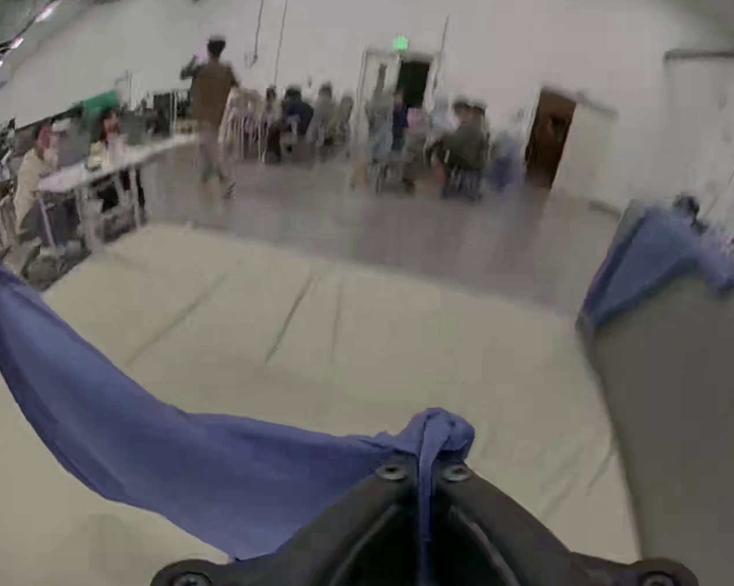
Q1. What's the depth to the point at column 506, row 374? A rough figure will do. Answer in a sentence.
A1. From the lens, the point at column 506, row 374 is about 81 centimeters away.

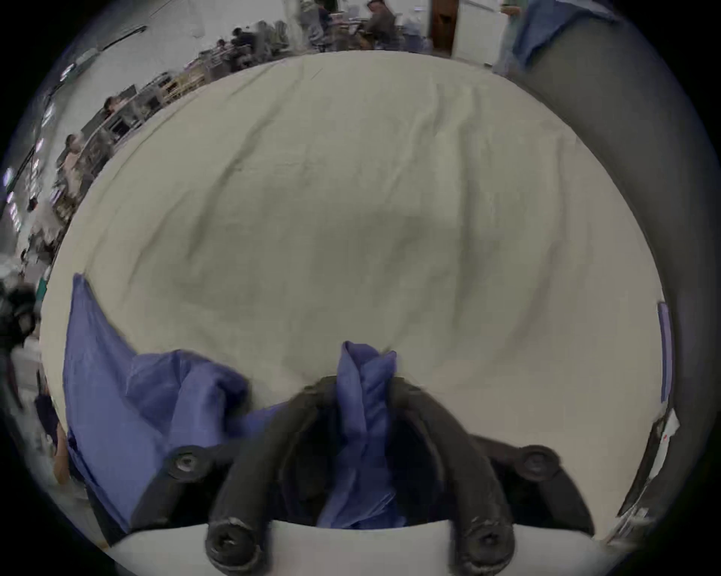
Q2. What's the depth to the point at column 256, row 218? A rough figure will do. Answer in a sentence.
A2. From the lens, the point at column 256, row 218 is about 14 centimeters away.

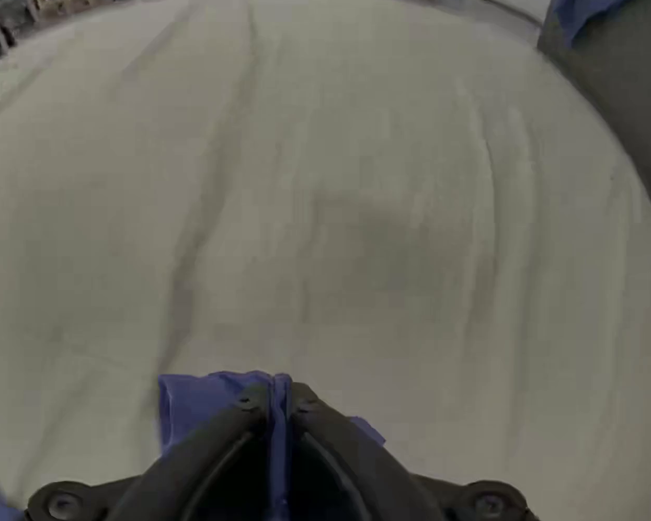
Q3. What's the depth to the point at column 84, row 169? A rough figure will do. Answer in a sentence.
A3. From the lens, the point at column 84, row 169 is about 21 centimeters away.

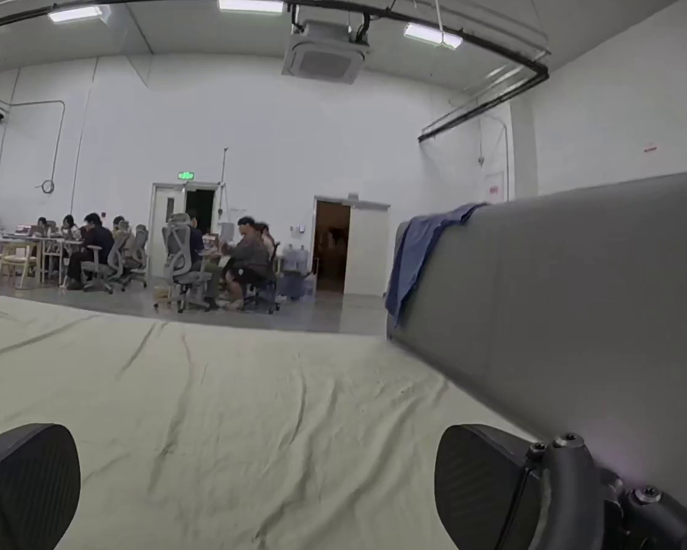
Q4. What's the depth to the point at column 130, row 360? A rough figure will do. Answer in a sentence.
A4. From the lens, the point at column 130, row 360 is about 78 centimeters away.

